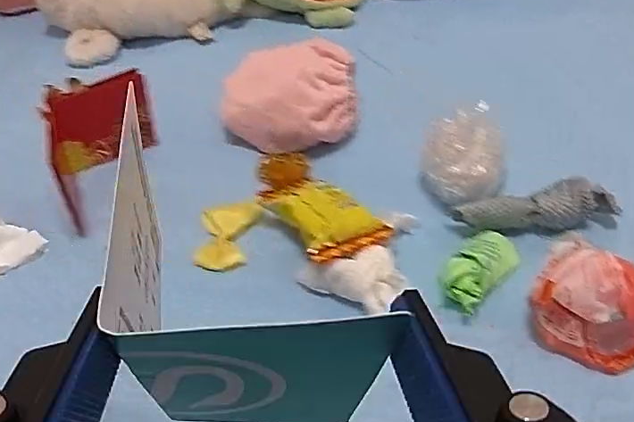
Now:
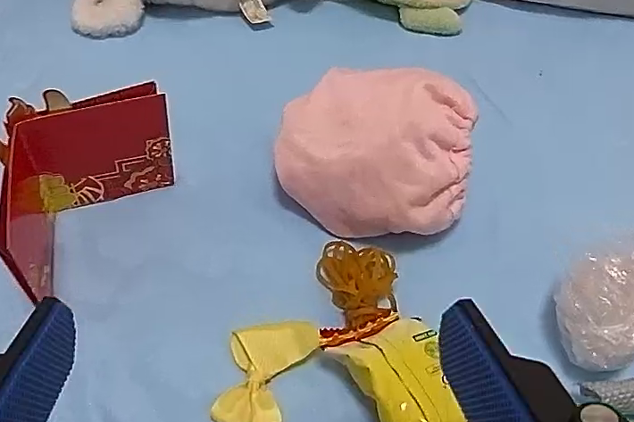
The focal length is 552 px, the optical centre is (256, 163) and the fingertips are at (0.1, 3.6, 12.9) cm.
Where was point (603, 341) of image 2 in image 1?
[456, 176]
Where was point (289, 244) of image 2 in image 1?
[237, 163]
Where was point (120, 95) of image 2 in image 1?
[116, 78]
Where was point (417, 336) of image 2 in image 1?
[320, 187]
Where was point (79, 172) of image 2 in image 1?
[93, 138]
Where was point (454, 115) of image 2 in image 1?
[334, 62]
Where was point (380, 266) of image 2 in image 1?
[297, 160]
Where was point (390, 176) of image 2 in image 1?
[293, 103]
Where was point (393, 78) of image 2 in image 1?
[290, 47]
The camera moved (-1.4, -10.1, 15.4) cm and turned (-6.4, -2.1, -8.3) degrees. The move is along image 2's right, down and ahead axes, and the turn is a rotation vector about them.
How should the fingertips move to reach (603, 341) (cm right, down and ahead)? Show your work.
Same point in image 1: (456, 176)
Lens distortion: too large to triangulate
Depth by eye ≈ 22.8 cm
Right of the camera ≈ 17.6 cm
Down from the camera ≈ 9.0 cm
Offset = (right, down, depth) - fingertips = (17.6, 9.0, 22.8) - (0.1, 3.6, 12.9) = (17.5, 5.4, 9.9) cm
Between the fingers? no
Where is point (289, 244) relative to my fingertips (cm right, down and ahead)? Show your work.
Same point in image 1: (237, 163)
Lens distortion: small
With the camera's turn undone = (237, 163) rotated by (6.4, 2.1, 8.3) degrees = (262, 100)
Parallax in y = 100 - 244 = -144 px
Pixels from centre = 100 - 163 = -63 px
Depth = (focal length * move down - pixels from centre * move ahead) / parallax = (552 * (-10.1) - (-63) * 15.4) / (-144) = (-5575.2 - (-970.2)) / (-144) = -4605 / (-144) = 32.0 cm
Right of the camera = (x - centre x) * depth / focal length = (289 - 256) * 32.0 / 552 = 1.9 cm
Down from the camera = (y - centre y) * depth / focal length = (244 - 163) * 32.0 / 552 = 4.7 cm
Offset = (right, down, depth) - fingertips = (1.9, 4.7, 32.0) - (0.1, 3.6, 12.9) = (1.8, 1.1, 19.1) cm
Between the fingers? no
